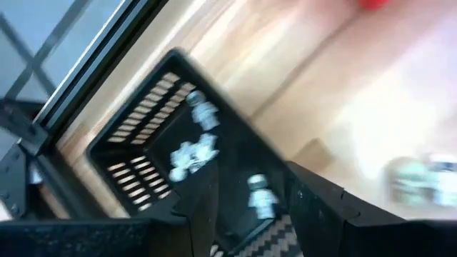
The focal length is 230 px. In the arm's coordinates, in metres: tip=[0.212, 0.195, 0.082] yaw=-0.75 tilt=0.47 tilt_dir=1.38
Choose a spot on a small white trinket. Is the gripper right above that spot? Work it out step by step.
Small white trinket: pixel (203, 116)
Where the gripper would land: (270, 158)
Error right in the picture ≈ -0.057 m
Error up in the picture ≈ 0.036 m
Picture right, in the arm's axes = (cos(yaw), sin(yaw)) = (cos(-0.75), sin(-0.75)) = (0.732, -0.682)
Picture up, in the arm's axes = (-sin(yaw), cos(yaw)) = (0.682, 0.732)
Move = error right · picture right + error up · picture up = -0.057 · (0.732, -0.682) + 0.036 · (0.682, 0.732) = (-0.017, 0.065) m
New position = tip + move = (0.212, 0.195) + (-0.017, 0.065) = (0.195, 0.260) m
Distance to move = √((-0.017)² + 0.065²) = 0.067 m
Lined up (within 0.02 m)? 0.067 ≥ 0.02, so no
